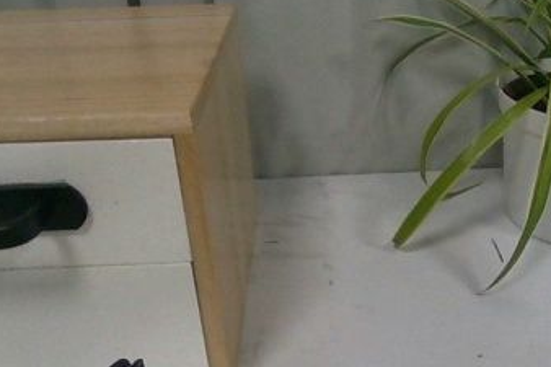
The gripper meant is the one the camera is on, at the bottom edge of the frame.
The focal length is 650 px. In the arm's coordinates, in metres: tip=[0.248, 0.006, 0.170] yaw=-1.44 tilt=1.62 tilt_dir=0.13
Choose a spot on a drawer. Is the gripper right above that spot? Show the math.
Drawer: pixel (20, 330)
Going straight down, the gripper lands: below the image
Offset right in the image ≈ -0.202 m
Offset up in the image ≈ 0.239 m
Image right, in the arm's axes = (cos(yaw), sin(yaw)) = (cos(-1.44), sin(-1.44)) = (0.130, -0.991)
Image up, in the arm's axes = (-sin(yaw), cos(yaw)) = (0.991, 0.130)
Move = offset right × image right + offset up × image up = -0.202 × (0.130, -0.991) + 0.239 × (0.991, 0.130) = (0.211, 0.231) m
Goal = tip + move = (0.248, 0.006) + (0.211, 0.231) = (0.459, 0.237) m
Distance to move = √(0.211² + 0.231²) = 0.313 m
Lined up (within 0.02 m)? 0.313 ≥ 0.02, so no
